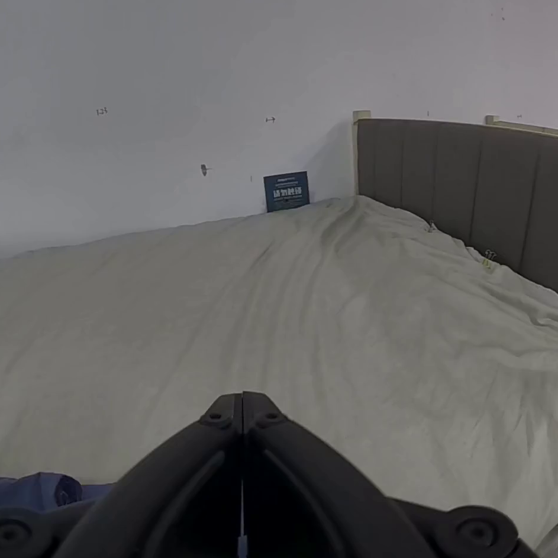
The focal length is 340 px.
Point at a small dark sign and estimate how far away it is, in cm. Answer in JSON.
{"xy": [285, 190], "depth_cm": 130.4}
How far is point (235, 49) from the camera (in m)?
1.08
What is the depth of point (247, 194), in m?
1.29
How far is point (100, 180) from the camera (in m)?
1.18
